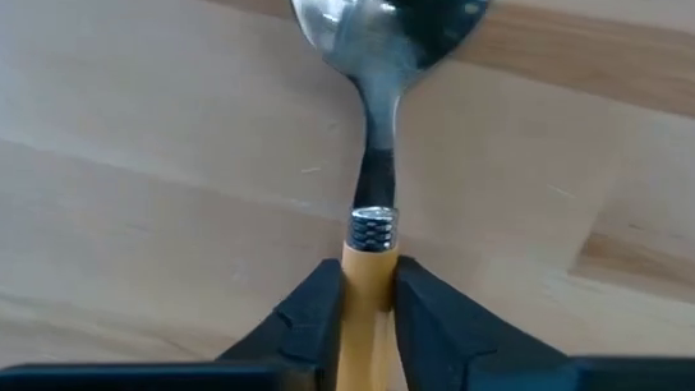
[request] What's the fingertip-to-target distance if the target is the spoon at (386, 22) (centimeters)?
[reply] I estimate 6.1 cm.
